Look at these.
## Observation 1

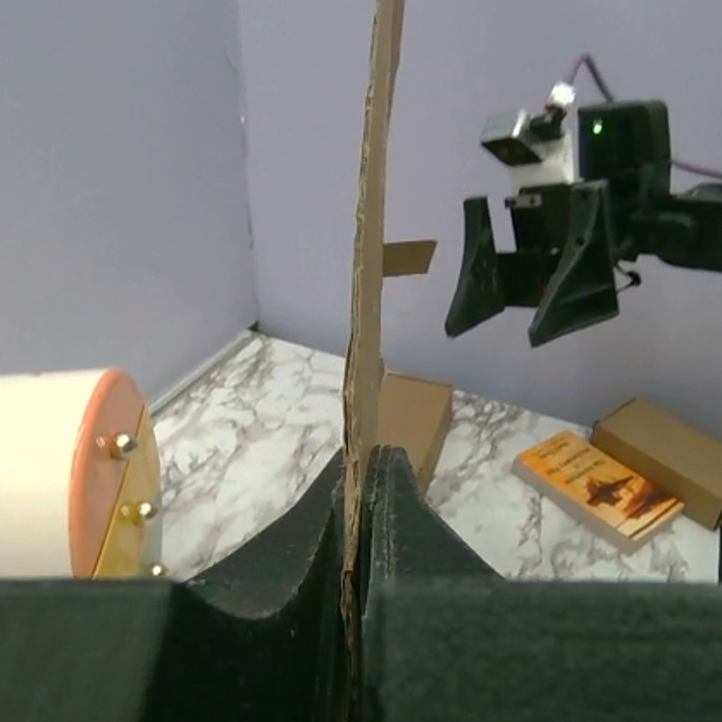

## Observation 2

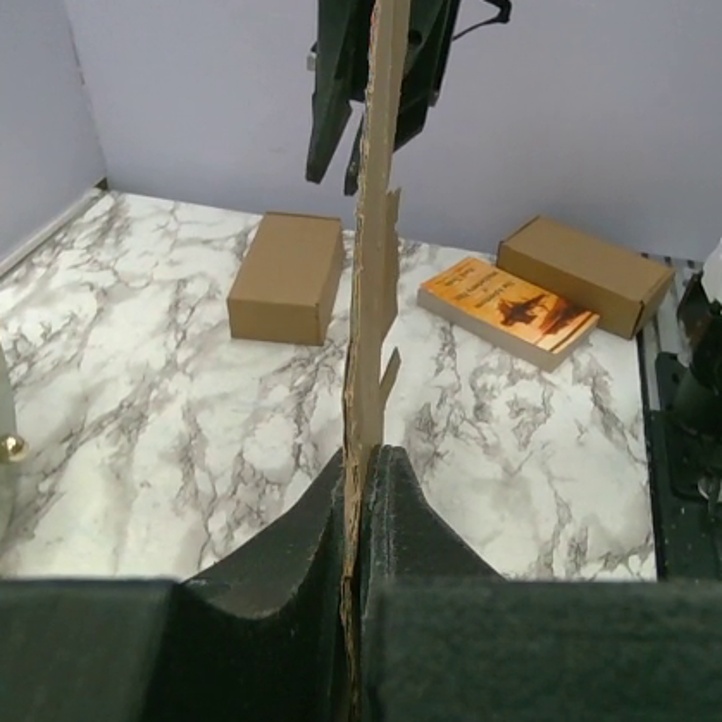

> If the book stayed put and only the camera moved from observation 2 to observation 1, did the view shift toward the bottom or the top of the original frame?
The top
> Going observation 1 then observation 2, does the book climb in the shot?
Yes
